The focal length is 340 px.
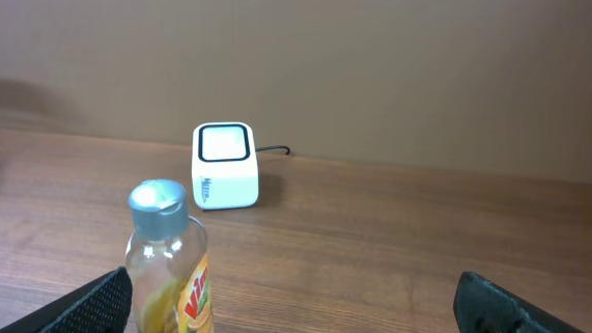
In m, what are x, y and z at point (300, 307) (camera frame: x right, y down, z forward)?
(0.004, 0.135, 0.323)

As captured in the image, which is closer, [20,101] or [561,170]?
[561,170]

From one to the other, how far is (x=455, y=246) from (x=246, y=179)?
0.281 metres

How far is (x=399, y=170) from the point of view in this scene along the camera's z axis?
1.978ft

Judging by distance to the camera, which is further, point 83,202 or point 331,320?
point 83,202

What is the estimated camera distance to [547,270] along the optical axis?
38.3cm

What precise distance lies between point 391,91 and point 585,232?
1.099 feet

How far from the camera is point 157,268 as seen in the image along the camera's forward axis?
0.636 feet

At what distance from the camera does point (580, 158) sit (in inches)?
22.34

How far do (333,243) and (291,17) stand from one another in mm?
362

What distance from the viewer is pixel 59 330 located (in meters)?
0.067

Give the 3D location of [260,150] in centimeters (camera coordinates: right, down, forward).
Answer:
(-6.9, -3.0, 65.8)

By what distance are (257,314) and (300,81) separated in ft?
1.302

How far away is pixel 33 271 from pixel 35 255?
28 mm

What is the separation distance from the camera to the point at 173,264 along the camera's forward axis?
19.7cm

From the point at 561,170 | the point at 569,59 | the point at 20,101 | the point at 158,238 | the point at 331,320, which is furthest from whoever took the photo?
the point at 20,101

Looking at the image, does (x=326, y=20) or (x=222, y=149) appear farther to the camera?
(x=326, y=20)

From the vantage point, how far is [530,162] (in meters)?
0.585

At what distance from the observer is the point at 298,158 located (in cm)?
63.5

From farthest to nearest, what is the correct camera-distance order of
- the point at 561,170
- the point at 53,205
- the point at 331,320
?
the point at 561,170 > the point at 53,205 > the point at 331,320

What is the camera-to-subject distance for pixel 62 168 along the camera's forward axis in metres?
0.567

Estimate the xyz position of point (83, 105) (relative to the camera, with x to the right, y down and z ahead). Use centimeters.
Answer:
(-43.2, -12.4, 67.4)

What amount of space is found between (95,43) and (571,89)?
81.3cm
